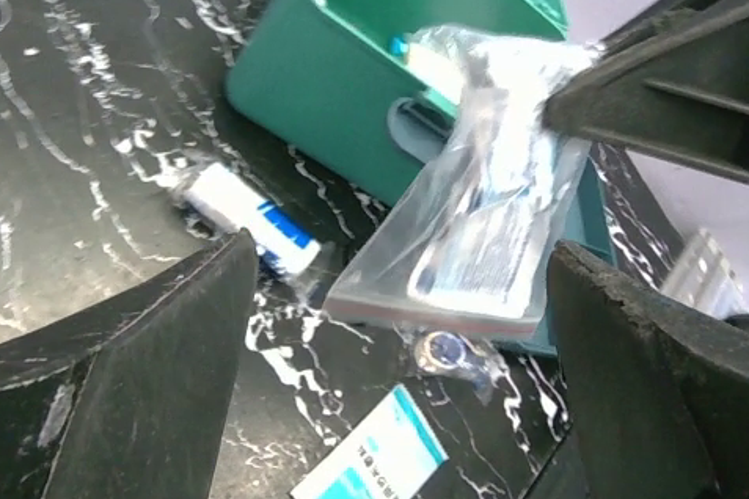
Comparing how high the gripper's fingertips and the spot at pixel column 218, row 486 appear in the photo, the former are higher.
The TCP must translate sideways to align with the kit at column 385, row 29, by 1.7 centimetres to the left.
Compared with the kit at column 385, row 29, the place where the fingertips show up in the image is lower.
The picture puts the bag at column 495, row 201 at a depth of 20.9 centimetres.
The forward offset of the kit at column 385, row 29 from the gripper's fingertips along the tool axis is 35.0 centimetres.
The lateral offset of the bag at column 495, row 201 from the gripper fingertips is 3.2 centimetres to the right.
